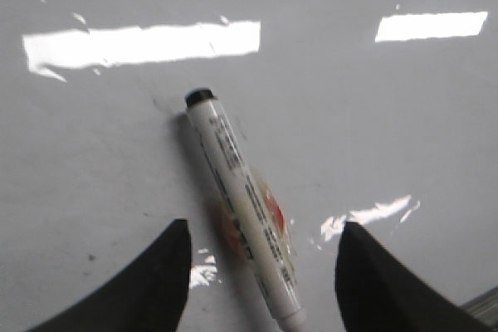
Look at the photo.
(1) Tell me how far the end effector's fingertips are from the marker seen at (264, 248). Give it in metres. Digits only.
Solution: 0.059
